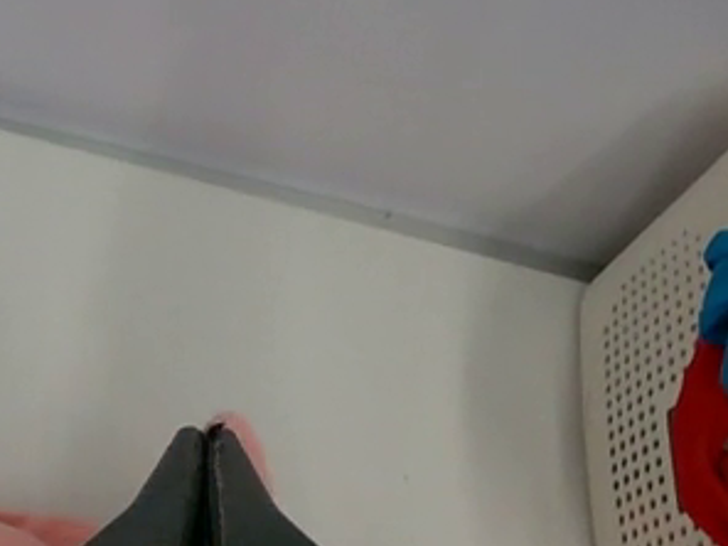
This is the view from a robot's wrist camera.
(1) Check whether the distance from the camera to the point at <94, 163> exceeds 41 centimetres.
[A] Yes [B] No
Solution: [A]
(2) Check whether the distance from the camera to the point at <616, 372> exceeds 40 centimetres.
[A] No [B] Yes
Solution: [B]
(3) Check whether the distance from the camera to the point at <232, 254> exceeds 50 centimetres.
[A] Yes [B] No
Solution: [A]
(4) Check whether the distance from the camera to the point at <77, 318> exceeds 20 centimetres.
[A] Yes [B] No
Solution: [A]
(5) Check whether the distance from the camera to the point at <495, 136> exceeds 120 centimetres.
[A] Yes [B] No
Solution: [B]
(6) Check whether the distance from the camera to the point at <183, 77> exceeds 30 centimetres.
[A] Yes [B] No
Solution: [A]
